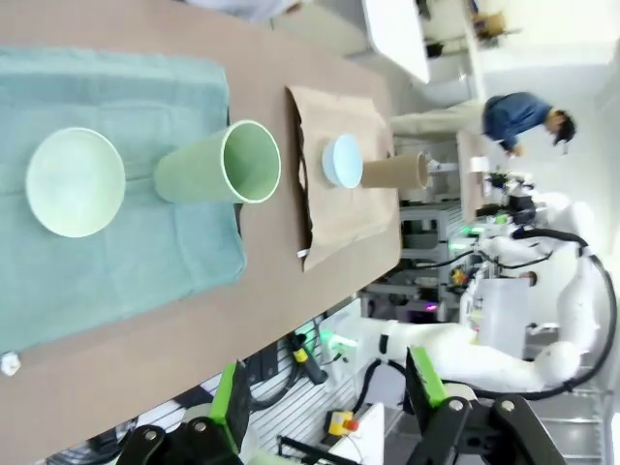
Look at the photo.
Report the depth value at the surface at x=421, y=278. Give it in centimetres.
The depth is 254.5 cm.

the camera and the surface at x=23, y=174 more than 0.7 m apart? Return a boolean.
false

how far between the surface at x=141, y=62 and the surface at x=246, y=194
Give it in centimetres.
Around 24.0 cm.

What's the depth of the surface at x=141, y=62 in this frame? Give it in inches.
15.5 in.

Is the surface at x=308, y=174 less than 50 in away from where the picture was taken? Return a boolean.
true

